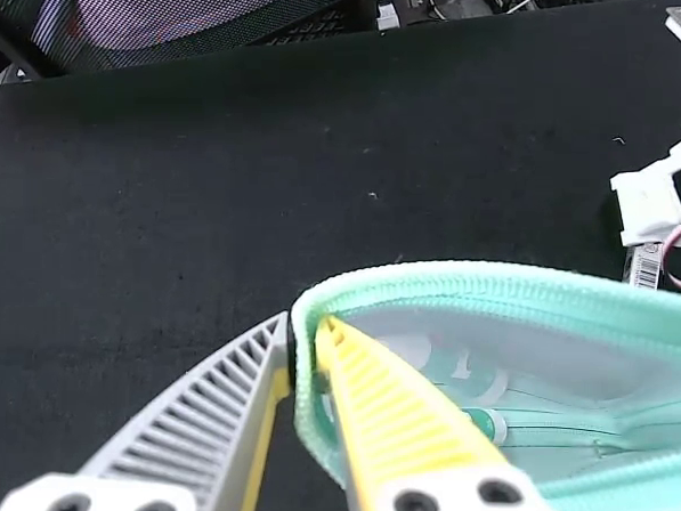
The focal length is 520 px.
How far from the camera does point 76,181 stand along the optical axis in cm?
33.7

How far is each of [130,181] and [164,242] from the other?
0.171 feet

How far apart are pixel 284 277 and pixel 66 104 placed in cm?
20.9

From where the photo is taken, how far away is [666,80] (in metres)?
0.328

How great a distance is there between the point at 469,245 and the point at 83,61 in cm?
42.4

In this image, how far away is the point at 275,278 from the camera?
0.303 m

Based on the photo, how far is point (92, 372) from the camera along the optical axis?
11.48 inches

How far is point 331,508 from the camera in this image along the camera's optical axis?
260 millimetres

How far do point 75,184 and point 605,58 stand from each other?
1.157ft

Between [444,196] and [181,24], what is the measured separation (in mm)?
311

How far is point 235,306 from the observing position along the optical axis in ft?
0.979

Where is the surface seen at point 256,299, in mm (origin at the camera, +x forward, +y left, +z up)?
(299, 49, -25)

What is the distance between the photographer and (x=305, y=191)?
1.055ft

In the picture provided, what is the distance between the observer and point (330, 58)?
0.355 m

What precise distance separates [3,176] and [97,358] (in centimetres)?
15.2

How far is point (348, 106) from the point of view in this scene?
341mm

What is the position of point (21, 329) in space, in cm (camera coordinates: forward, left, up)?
(30.5, 19.0, -4.4)

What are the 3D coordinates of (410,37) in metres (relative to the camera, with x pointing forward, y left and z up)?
(0.356, -0.048, 0.150)
